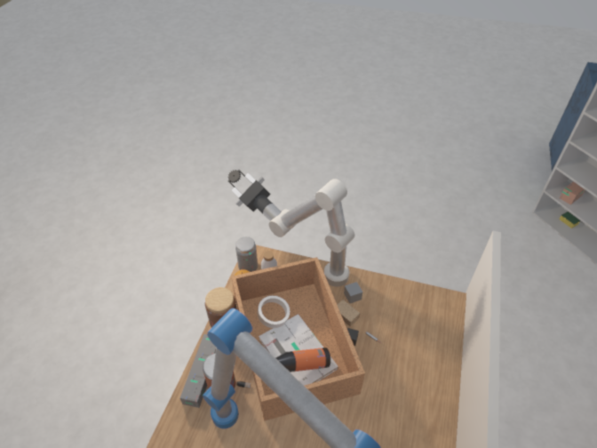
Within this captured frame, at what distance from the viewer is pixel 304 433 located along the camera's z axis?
1.179 m

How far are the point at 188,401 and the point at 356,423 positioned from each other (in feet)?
1.407

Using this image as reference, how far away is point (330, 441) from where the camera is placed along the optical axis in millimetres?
738

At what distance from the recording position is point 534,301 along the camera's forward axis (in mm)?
2569

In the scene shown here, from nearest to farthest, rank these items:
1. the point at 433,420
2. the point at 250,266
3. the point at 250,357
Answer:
1. the point at 250,357
2. the point at 433,420
3. the point at 250,266

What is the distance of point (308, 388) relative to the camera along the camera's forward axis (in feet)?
3.722

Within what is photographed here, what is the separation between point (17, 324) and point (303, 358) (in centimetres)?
195.9

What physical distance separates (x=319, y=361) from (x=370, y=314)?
0.257 m

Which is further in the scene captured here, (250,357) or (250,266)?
(250,266)

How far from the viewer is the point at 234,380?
1.245 meters

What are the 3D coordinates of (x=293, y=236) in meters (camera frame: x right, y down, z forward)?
(-0.032, 0.075, 2.894)

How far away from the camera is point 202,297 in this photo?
2.585m

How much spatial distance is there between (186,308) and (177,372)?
1.218 ft

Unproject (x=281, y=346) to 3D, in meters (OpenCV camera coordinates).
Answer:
(-0.049, 0.342, 1.322)

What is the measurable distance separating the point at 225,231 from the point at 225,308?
165.8cm

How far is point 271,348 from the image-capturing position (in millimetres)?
1318

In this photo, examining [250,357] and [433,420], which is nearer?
[250,357]

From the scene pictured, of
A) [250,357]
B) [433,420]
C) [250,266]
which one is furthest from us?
[250,266]

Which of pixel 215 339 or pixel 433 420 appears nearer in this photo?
pixel 215 339

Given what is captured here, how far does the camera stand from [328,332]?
1.371 m

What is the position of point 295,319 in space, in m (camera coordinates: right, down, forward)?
(-0.010, 0.279, 1.381)

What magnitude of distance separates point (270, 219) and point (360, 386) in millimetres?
546

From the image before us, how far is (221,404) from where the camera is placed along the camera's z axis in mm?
1088
